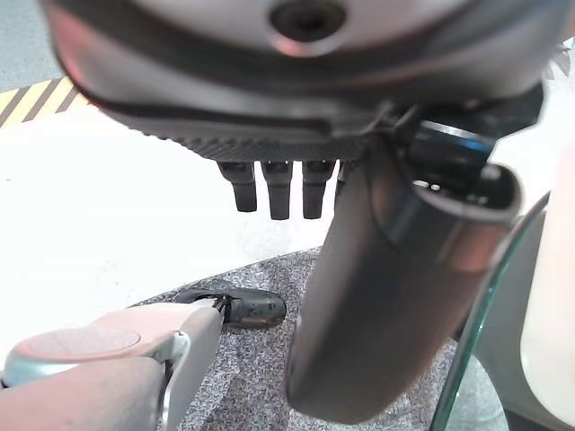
Tell me if pixel x=534, y=57 is farther away than pixel x=491, y=365. Write 1 for yes and 0 for no. 0
What is the depth value of pixel x=89, y=342? Round it. Don't use digits. eleven centimetres
Given pixel x=225, y=391 and pixel x=449, y=404, return the one farther from the camera. pixel x=225, y=391
I'd like to know the distance between pixel x=89, y=342 and pixel x=449, y=404. Round it. Don't use digits. twenty-two centimetres
is pixel x=51, y=351 further away than 20 centimetres from cam
Write 1 for yes and 0 for no. 0
Estimate depth: pixel x=26, y=277. Round it. Don't use digits. forty-eight centimetres
What distance is there between pixel x=51, y=351 and pixel x=225, y=391? Round it. Don't use digits. forty-five centimetres
